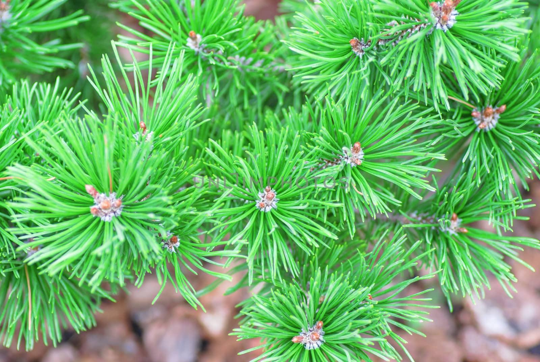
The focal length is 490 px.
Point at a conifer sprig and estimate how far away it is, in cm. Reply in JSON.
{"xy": [336, 308], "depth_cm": 24.4}
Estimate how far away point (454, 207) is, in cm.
27.9
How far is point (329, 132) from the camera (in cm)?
25.5
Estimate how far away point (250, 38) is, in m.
0.286
